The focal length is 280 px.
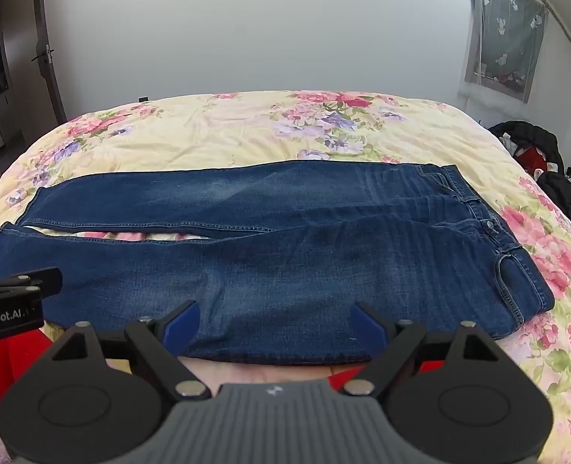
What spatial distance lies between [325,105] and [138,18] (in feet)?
6.028

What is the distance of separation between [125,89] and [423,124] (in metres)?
2.232

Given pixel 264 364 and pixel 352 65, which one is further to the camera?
pixel 352 65

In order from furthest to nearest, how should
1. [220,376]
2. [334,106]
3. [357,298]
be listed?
[334,106] → [357,298] → [220,376]

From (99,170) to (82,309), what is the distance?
415 mm

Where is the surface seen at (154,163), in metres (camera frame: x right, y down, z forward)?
(-0.309, -0.163, 0.614)

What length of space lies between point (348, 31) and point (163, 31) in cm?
133.9

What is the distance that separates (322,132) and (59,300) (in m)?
0.685

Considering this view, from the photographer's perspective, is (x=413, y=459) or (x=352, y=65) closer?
(x=413, y=459)

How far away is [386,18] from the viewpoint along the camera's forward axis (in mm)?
1514

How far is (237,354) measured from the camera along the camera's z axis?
0.302 metres

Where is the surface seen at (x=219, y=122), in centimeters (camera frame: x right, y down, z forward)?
(-18.6, -31.5, 76.5)

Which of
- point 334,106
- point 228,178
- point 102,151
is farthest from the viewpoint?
point 334,106

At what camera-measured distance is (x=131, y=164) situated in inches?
24.07

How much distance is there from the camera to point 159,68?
1.792 meters

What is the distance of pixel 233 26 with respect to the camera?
1.609 m

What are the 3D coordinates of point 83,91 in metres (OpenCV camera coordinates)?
(-1.767, -1.253, 1.831)

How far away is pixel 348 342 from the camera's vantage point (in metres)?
0.315

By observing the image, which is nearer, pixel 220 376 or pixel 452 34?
pixel 220 376

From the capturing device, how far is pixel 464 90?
1827 mm

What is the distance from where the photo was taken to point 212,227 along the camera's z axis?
454 millimetres

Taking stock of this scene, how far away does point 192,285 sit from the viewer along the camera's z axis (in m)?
0.360

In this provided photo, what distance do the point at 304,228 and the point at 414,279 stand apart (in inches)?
6.71
